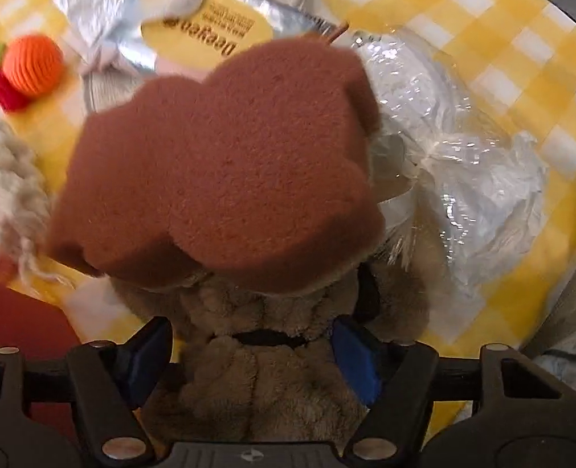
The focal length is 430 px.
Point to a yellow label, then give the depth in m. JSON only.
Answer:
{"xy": [191, 32], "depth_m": 0.176}

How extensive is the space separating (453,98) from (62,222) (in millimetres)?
146

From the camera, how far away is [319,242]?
9.2 cm

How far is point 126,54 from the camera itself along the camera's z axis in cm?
17.9

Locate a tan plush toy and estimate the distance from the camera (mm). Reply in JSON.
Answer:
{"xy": [265, 356], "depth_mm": 132}

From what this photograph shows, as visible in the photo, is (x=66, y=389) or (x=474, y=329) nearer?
(x=66, y=389)

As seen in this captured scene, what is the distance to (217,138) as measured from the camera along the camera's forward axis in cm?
10.9

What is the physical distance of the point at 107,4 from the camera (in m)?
0.21

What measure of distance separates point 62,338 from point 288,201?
12.9cm

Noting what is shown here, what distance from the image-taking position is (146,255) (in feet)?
0.37

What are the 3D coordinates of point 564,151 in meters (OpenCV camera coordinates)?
(0.162, -0.046, 0.207)

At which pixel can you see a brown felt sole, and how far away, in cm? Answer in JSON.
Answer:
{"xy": [225, 161], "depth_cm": 10.5}

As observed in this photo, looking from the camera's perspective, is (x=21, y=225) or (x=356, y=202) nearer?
(x=356, y=202)

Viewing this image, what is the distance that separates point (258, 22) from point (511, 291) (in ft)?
0.57

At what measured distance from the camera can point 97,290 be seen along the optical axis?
18.6cm

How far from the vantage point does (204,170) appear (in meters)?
0.11

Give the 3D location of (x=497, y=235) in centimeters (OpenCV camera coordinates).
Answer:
(7.3, 0.1, 13.6)

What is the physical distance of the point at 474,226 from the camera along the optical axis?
0.14 metres

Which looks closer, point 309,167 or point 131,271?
point 309,167

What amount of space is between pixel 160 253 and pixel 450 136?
0.352 feet
